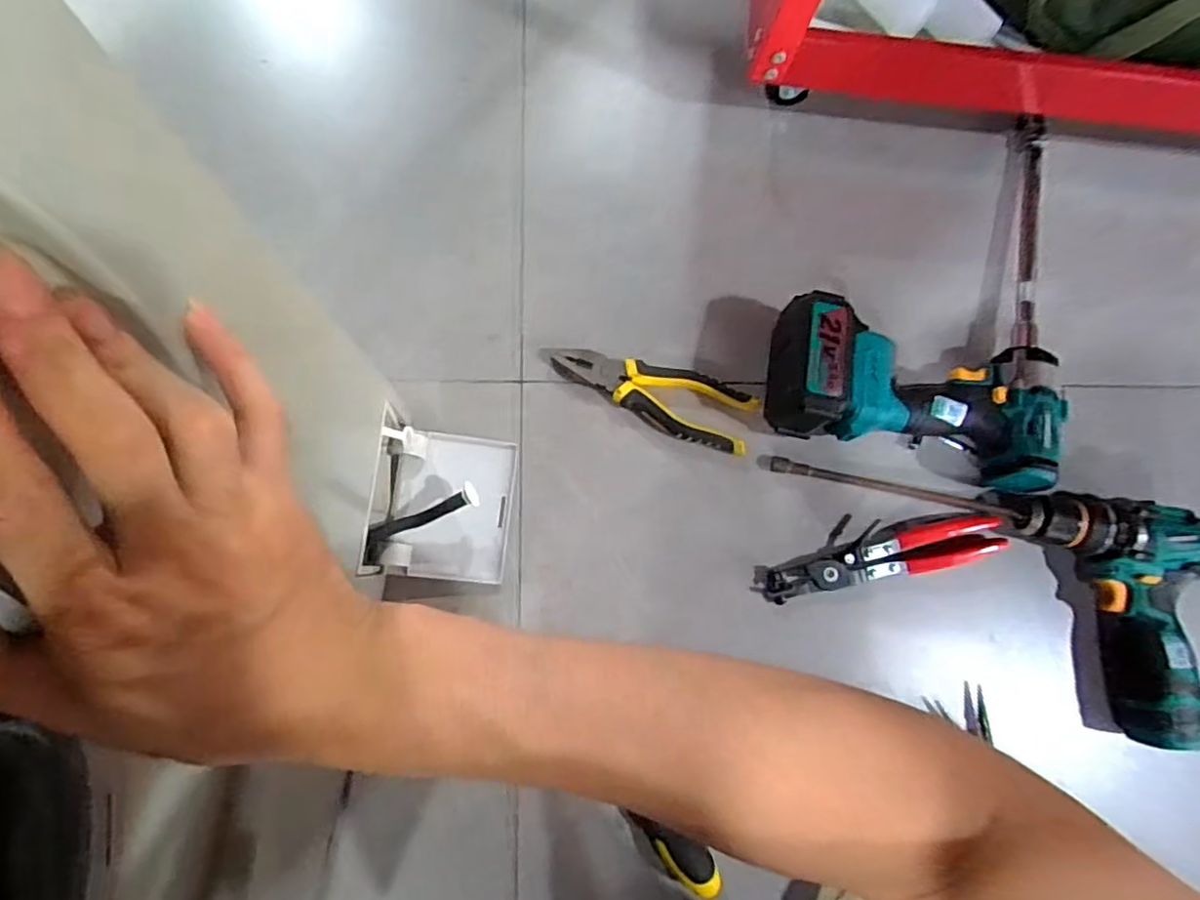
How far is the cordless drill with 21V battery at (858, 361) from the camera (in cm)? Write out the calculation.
Opposite edges: (1025, 119), (1025, 492)
Physical size across the line of sight ≈ 32.1 cm
Size in pixels = 492 - 119 = 373 px
Focal length ≈ 650 px
Distance from the camera = focal length × physical size / size in pixels = 650 × 32.1 / 373 = 55.9 cm
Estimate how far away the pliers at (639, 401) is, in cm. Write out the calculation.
Opposite edges: (551, 349), (744, 412)
Physical size across the line of sight ≈ 17.9 cm
Size in pixels = √((744 - 551)² + (412 - 349)²) = 203 px
Distance from the camera = focal length × physical size / size in pixels = 650 × 17.9 / 203 = 57.3 cm
